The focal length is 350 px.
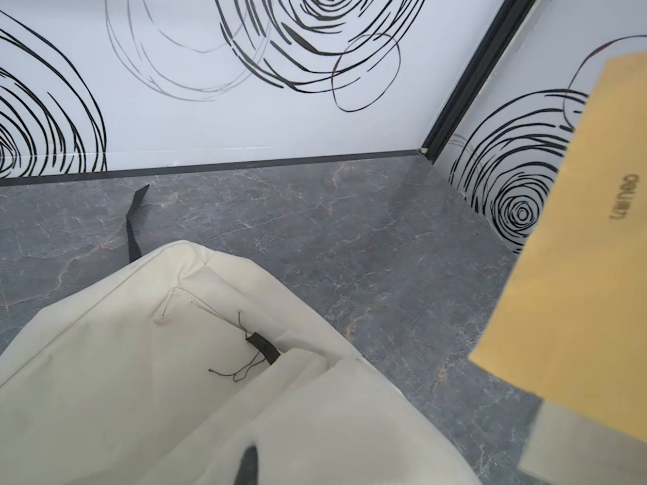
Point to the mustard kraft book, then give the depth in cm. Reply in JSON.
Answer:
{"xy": [643, 250], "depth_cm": 13.4}

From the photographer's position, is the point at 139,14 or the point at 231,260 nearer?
the point at 231,260

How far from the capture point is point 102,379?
0.865 feet

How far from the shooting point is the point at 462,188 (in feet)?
2.46

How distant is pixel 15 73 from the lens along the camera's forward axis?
0.36 meters

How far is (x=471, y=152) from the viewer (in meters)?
0.73

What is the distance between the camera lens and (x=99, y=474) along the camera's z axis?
0.23 metres

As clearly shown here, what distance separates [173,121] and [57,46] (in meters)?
0.15

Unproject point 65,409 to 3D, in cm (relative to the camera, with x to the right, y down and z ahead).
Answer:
(-20.8, 12.6, 24.2)

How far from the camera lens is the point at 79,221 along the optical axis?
385 millimetres

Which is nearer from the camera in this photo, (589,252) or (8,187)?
(589,252)

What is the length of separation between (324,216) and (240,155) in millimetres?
178

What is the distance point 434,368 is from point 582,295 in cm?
30.6

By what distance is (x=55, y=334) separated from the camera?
0.854 feet

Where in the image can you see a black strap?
[135, 249]

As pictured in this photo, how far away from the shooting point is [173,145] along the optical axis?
1.666ft

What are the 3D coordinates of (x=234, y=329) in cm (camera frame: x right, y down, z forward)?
(-9.0, 8.1, 32.8)

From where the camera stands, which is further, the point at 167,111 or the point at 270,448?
the point at 167,111

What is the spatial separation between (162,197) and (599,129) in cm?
43.8
